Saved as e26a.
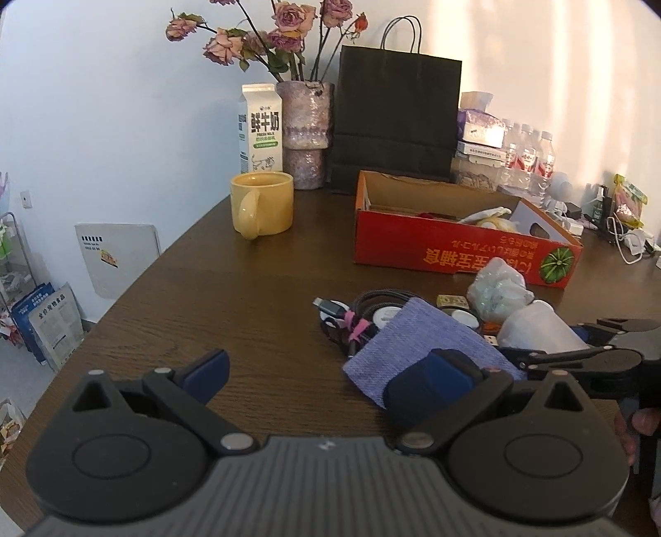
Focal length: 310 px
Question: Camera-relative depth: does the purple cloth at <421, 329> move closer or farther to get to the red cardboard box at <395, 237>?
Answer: Farther.

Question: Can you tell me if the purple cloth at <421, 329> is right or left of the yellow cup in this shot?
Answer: Right.

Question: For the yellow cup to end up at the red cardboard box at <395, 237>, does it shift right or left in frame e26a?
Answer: Right.

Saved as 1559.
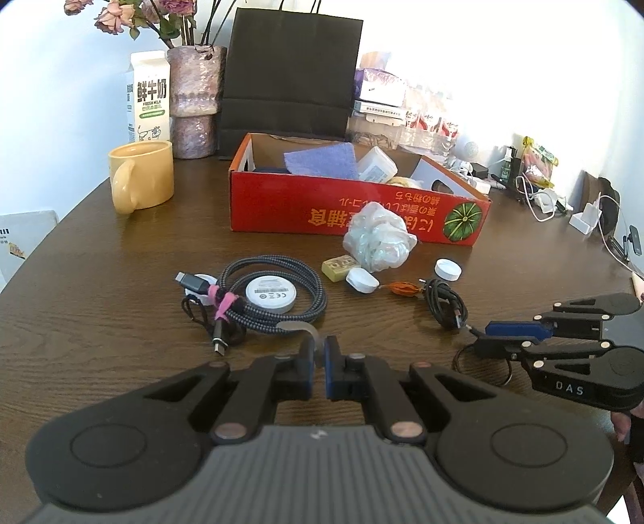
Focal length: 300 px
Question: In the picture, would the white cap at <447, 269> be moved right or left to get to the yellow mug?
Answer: Left.

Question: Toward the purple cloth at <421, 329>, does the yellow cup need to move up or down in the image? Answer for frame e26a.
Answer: Down.

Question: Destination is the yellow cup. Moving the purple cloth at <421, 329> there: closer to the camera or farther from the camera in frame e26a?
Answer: Farther.

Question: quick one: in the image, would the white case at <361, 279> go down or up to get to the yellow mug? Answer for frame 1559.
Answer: Up.

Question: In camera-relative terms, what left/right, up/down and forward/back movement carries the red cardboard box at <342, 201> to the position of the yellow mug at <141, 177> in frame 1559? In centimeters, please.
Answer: Left: 25.5 cm, up: 4.4 cm, forward: 0.3 cm.

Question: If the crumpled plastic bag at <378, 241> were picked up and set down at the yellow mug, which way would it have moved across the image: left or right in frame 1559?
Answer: Left.

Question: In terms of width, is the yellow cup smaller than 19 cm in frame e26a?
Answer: Yes.

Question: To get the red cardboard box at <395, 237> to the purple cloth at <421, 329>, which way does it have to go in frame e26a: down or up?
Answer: Down.

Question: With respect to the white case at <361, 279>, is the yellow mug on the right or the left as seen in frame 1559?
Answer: Left.

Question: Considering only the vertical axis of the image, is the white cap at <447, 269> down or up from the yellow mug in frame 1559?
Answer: Down.

